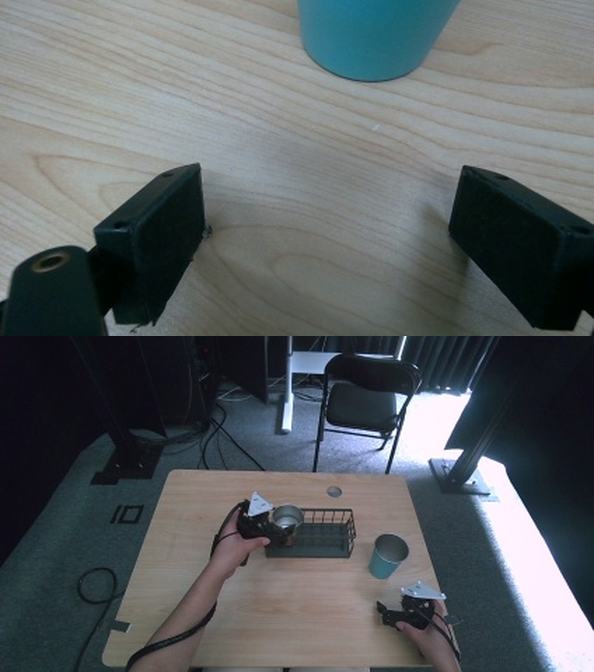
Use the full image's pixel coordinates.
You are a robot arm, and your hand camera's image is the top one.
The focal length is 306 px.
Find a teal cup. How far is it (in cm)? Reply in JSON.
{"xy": [375, 35], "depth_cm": 10.6}
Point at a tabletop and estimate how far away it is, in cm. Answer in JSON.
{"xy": [211, 105], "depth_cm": 12.4}
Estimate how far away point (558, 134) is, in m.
0.117
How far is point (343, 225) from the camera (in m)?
0.101
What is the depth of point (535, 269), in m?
0.061
